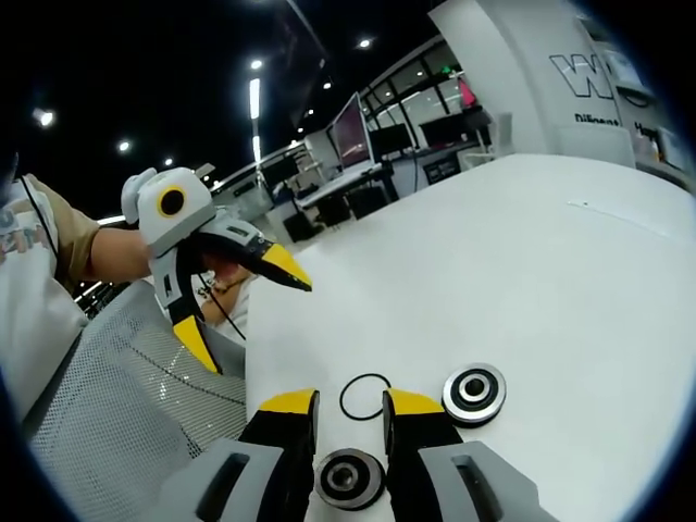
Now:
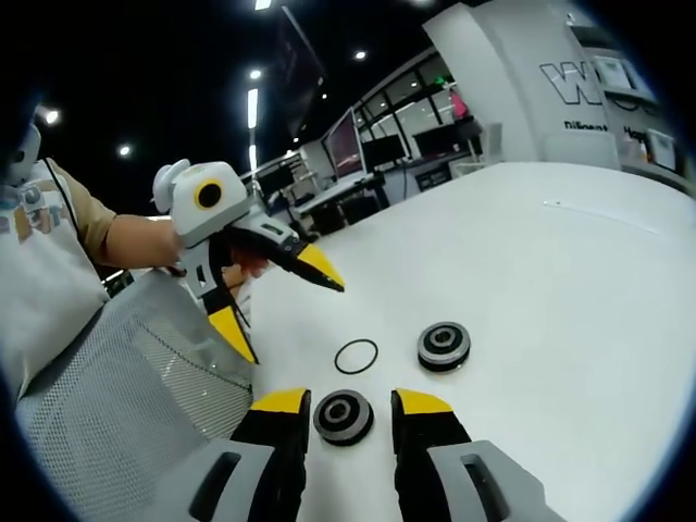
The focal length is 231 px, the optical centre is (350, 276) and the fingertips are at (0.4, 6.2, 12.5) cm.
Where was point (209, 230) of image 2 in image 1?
[175, 237]
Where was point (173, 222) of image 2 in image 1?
[140, 232]
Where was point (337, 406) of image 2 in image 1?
[342, 470]
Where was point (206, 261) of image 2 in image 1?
[173, 270]
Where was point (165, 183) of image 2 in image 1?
[132, 193]
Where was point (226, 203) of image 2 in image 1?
[190, 209]
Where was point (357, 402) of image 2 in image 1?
[364, 465]
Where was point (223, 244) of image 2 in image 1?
[196, 250]
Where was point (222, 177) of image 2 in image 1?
[184, 183]
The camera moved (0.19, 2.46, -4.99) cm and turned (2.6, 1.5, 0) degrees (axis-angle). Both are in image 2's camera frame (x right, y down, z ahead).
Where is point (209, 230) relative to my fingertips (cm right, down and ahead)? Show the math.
Same point in image 1: (175, 237)
Lens distortion: too large to triangulate
Depth ≈ 18.6 cm
Right of the camera ≈ -13.4 cm
Down from the camera ≈ -4.4 cm
Offset = (right, down, depth) − fingertips = (-13.4, -4.4, 18.6) − (0.4, 6.2, 12.5) = (-13.8, -10.6, 6.1) cm
If I closed now, would that point be between the fingertips? no
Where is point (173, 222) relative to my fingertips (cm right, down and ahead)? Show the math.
Same point in image 1: (140, 232)
Lens distortion: too large to triangulate
Depth ≈ 15.6 cm
Right of the camera ≈ -15.7 cm
Down from the camera ≈ -4.8 cm
Offset = (right, down, depth) − fingertips = (-15.7, -4.8, 15.6) − (0.4, 6.2, 12.5) = (-16.1, -11.0, 3.1) cm
If I closed now, would that point be between the fingertips? no
